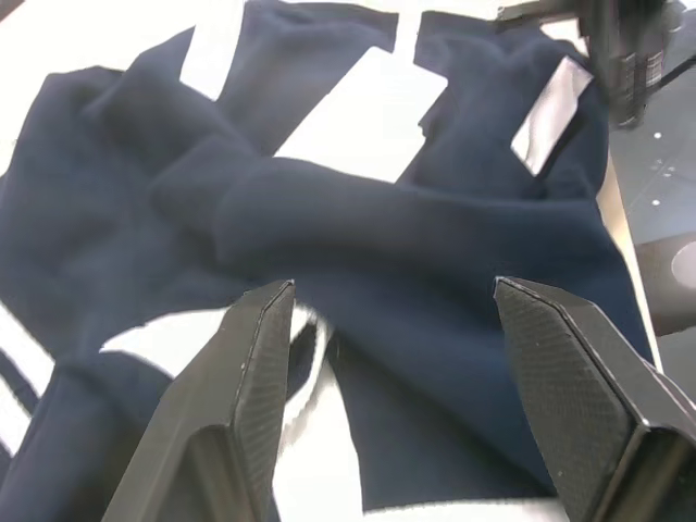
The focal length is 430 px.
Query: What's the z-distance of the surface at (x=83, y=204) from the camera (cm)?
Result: Estimated at 23.1 centimeters.
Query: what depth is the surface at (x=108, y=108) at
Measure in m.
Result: Its depth is about 0.247 meters.
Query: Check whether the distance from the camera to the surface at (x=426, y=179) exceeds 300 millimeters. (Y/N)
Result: N
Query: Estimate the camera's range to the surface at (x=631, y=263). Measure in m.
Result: Depth: 0.231 meters.
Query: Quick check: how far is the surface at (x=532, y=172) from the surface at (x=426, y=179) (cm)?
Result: Around 5.8 centimeters, point to point.
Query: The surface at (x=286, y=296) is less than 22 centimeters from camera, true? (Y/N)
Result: Y
